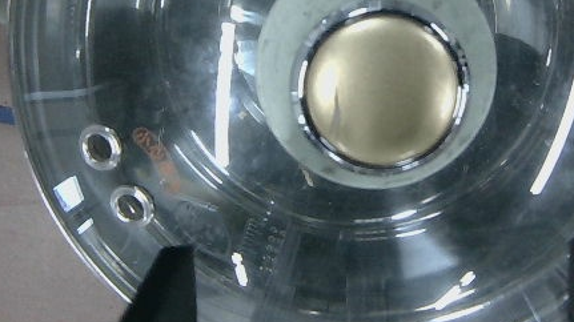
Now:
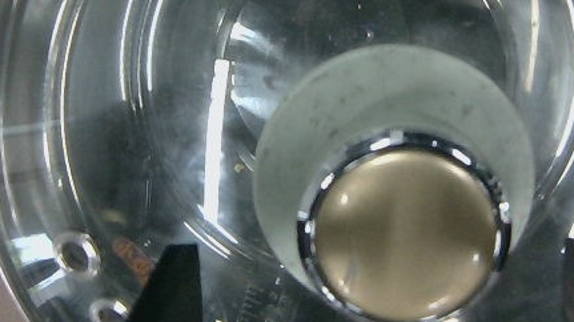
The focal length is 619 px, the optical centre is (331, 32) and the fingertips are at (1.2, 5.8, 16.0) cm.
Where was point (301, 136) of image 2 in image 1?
[296, 28]
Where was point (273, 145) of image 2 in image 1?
[272, 37]
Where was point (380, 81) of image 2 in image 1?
out of view
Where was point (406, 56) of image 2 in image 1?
out of view
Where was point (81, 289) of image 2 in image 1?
[104, 181]
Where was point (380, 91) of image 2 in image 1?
out of view
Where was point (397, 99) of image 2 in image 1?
out of view
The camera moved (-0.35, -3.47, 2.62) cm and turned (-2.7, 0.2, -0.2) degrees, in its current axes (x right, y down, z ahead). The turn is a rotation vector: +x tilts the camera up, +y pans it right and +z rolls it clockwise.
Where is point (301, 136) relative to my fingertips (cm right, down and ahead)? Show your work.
Match in image 1: (296, 28)
Lens distortion: small
Without the rotation = (296, 28) rotated by (2.7, -0.2, 0.2) degrees = (294, -1)
Parallax in y = -1 - 136 = -137 px
Pixels from centre = -1 - 32 = -33 px
Depth = (focal length * move down - pixels from centre * move ahead) / parallax = (619 * (-3.47) - (-33) * 2.62) / (-137) = (-2147.93 - (-86.46)) / (-137) = -2061.47 / (-137) = 15.0 cm
Right of the camera = (x - centre x) * depth / focal length = (301 - 331) * 15.0 / 619 = -0.7 cm
Down from the camera = (y - centre y) * depth / focal length = (136 - 32) * 15.0 / 619 = 2.5 cm
From the fingertips = (right, down, depth) - fingertips = (-0.7, 2.5, 15.0) - (1.2, 5.8, 16.0) = (-1.9, -3.3, -1.0) cm
Would the fingertips close on that exact spot? no
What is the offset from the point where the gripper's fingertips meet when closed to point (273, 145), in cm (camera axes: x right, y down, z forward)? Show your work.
Match in image 1: (272, 37)
Lens distortion: small
Without the rotation = (272, 37) rotated by (2.7, -0.2, 0.2) degrees = (270, 8)
Parallax in y = 8 - 145 = -137 px
Pixels from centre = 8 - 32 = -24 px
Depth = (focal length * move down - pixels from centre * move ahead) / parallax = (619 * (-3.47) - (-24) * 2.62) / (-137) = (-2147.93 - (-62.88)) / (-137) = -2085.05 / (-137) = 15.2 cm
Right of the camera = (x - centre x) * depth / focal length = (273 - 331) * 15.2 / 619 = -1.4 cm
Down from the camera = (y - centre y) * depth / focal length = (145 - 32) * 15.2 / 619 = 2.8 cm
From the fingertips = (right, down, depth) - fingertips = (-1.4, 2.8, 15.2) - (1.2, 5.8, 16.0) = (-2.6, -3.0, -0.8) cm
Would the fingertips close on that exact spot? no
